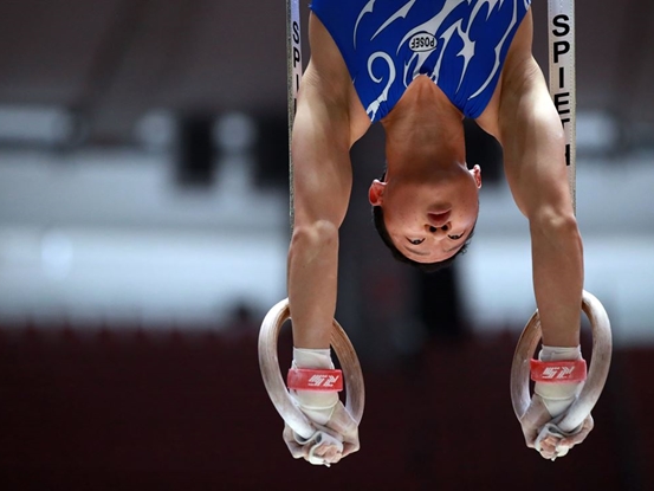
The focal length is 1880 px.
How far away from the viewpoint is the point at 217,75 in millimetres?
16290

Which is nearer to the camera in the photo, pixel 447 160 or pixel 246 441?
pixel 447 160

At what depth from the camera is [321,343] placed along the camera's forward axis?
227 inches

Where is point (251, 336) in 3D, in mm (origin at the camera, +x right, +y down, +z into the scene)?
(-638, 767, 15800)

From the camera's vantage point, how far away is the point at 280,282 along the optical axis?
16248 millimetres

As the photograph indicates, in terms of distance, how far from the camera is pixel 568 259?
5560 millimetres

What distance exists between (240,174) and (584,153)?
10.2ft

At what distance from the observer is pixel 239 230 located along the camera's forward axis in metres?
16.6

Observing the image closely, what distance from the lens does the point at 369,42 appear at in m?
6.22

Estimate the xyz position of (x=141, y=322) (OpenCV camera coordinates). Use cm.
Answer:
(-158, 65, 1594)

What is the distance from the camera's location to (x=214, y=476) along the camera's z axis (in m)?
14.7

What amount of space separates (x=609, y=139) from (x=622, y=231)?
876mm

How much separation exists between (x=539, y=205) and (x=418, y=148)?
74 centimetres

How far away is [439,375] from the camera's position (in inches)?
615

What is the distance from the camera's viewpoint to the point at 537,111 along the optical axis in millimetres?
5950

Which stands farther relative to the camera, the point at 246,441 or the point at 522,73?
the point at 246,441

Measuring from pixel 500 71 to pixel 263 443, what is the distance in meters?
9.05

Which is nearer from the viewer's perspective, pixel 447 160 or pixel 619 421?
pixel 447 160

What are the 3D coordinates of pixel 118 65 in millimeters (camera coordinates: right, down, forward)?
(-1805, -1559, 16253)

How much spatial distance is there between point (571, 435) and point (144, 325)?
1044 cm

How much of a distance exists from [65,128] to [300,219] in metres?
11.1
